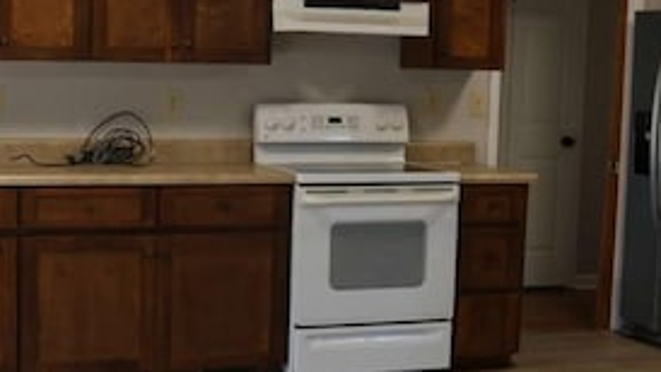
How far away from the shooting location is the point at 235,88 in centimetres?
583

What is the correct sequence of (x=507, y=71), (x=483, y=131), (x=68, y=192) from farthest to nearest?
(x=507, y=71), (x=483, y=131), (x=68, y=192)

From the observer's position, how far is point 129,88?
18.5 feet

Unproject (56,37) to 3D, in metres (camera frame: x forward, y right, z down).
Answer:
(5.19, -1.13, -0.61)

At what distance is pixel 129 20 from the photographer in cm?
530

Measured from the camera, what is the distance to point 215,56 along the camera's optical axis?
17.9ft

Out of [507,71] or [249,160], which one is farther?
[507,71]

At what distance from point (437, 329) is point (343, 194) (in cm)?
76

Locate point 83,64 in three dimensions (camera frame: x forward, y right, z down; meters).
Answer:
(5.52, -1.08, -0.53)

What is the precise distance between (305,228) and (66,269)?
1.01m

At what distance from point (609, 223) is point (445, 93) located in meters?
1.25

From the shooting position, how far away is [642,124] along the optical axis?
6.50 meters

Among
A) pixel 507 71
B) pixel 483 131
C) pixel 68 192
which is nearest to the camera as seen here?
pixel 68 192

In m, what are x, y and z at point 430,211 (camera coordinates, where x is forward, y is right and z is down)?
(5.53, 0.43, 0.11)

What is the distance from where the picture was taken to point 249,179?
17.3 ft

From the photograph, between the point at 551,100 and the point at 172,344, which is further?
the point at 551,100

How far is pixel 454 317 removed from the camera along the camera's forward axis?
5.65m

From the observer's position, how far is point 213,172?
17.6 feet

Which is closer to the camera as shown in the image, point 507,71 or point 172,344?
point 172,344

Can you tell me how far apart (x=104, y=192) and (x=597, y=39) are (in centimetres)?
390

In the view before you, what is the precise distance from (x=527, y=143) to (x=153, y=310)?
3.36 m

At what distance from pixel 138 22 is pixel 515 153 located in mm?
3167

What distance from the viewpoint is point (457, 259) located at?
564 cm
